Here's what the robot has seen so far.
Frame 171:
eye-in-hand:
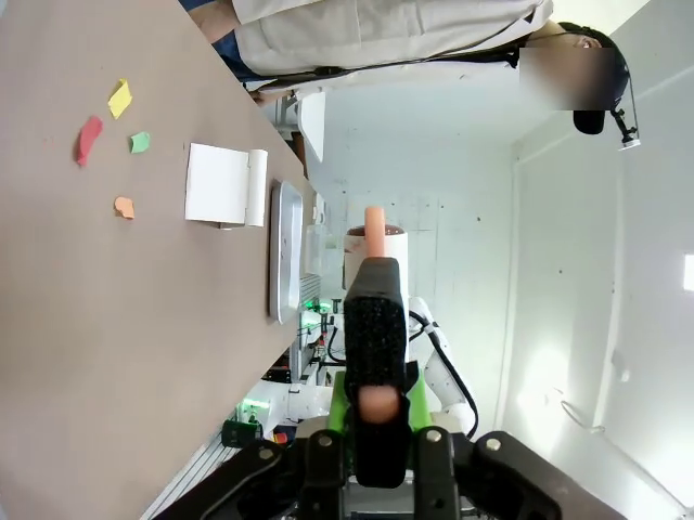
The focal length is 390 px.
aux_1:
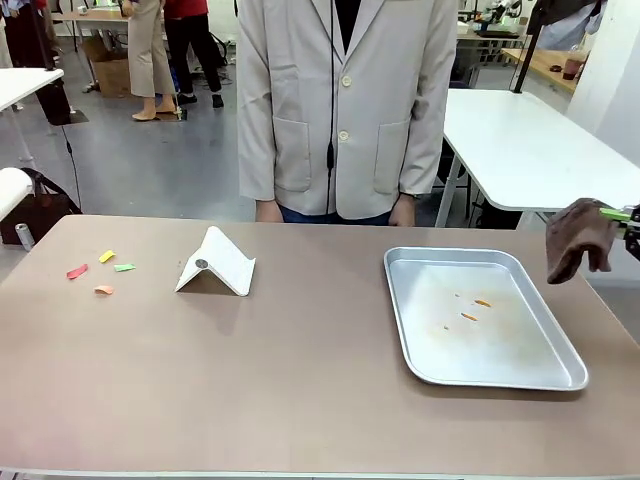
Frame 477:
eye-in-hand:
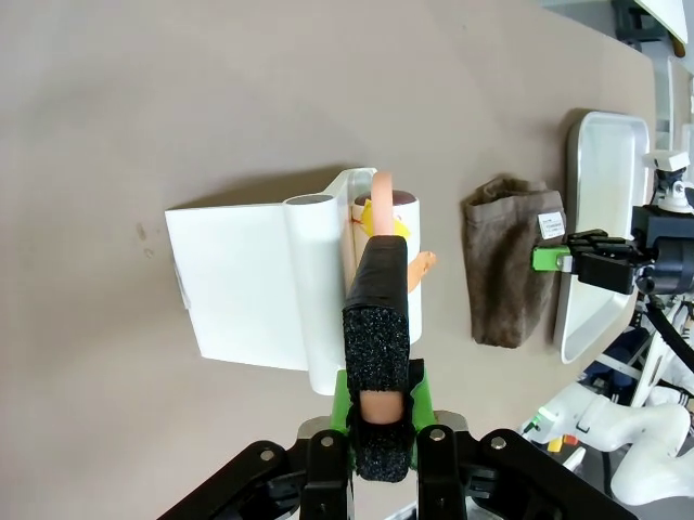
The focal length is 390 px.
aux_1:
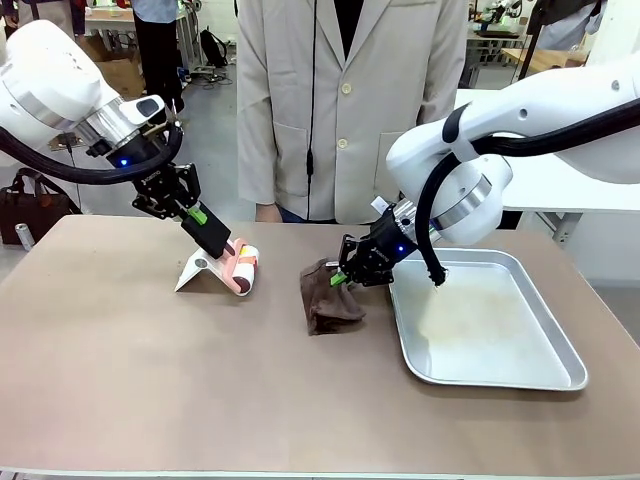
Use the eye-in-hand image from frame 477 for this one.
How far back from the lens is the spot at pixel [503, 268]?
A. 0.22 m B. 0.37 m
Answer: B
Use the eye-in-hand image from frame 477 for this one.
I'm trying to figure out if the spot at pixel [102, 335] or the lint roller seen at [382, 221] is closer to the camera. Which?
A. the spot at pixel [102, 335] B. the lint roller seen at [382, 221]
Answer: B
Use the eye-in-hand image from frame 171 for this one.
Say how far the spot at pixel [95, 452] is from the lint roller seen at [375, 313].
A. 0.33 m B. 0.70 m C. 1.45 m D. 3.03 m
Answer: A
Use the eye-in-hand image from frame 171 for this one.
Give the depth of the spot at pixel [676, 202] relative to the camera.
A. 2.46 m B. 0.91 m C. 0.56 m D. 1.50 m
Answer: D
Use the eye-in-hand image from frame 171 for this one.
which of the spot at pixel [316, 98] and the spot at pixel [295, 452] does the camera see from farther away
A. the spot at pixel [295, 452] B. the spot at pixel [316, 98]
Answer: B
